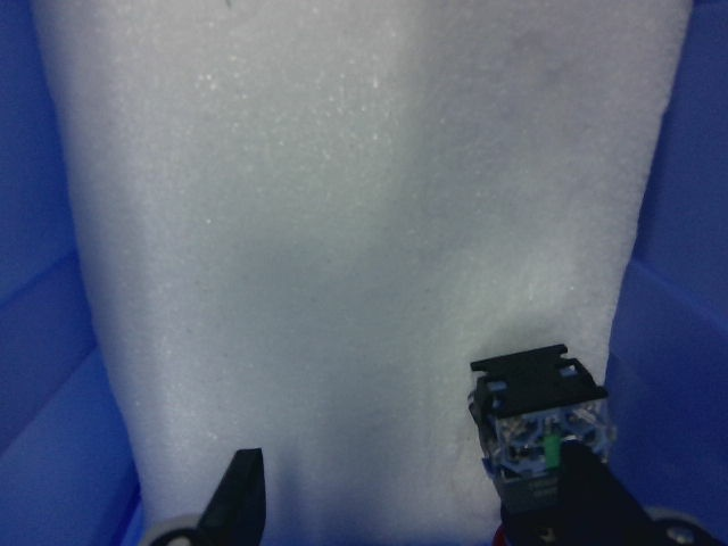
Own-frame vertical TCP shift toward the blue bin located at 69,491 = down
the blue bin located at 69,491 along-axis offset from the gripper tips (m) = 0.009
the blue bin located at 69,491 left or right of hand = left
